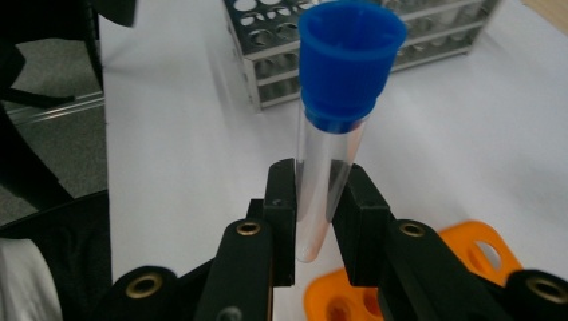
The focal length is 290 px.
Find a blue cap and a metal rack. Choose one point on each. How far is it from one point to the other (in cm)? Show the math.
Blue cap: at (351, 31), depth ≈ 4.6 cm
Metal rack: at (446, 23), depth ≈ 27.5 cm
Gap across the image ≈ 18.3 cm
Depth gap = 27.5 - 4.6 = 22.9 cm
Distance = √(gap across the image² + depth gap²) = √(18.3² + 22.9²) = 29.3 cm
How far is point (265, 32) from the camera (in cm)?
23.8
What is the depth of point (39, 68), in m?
1.349
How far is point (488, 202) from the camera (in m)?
0.232
